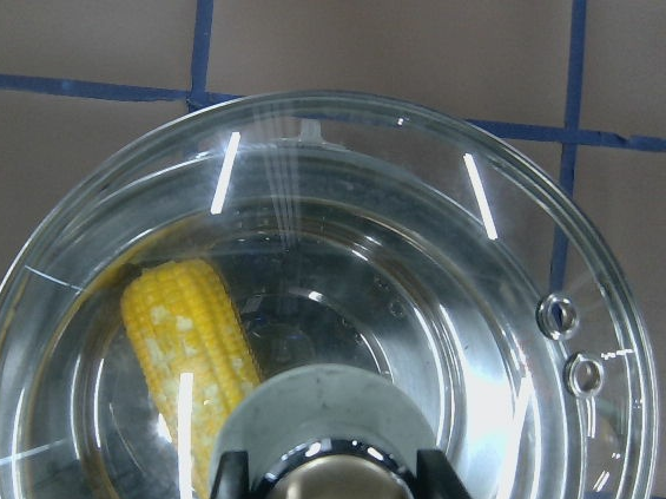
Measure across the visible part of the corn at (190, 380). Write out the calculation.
True span ≈ 4.9 cm
Endpoints: (151, 396), (252, 356)
Span in pixels = √((252 − 151)² + (396 − 356)²) = 109 px
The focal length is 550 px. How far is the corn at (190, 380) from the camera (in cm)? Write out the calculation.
Depth = focal length × true span / span in pixels = 550 × 4.9 / 109 = 24.7 cm
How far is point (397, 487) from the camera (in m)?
0.135
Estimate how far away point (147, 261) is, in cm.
22.8
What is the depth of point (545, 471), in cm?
21.9
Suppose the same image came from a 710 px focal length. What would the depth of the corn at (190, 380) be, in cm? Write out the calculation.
Depth = focal length × true span / span in pixels = 710 × 4.9 / 109 = 31.9 cm
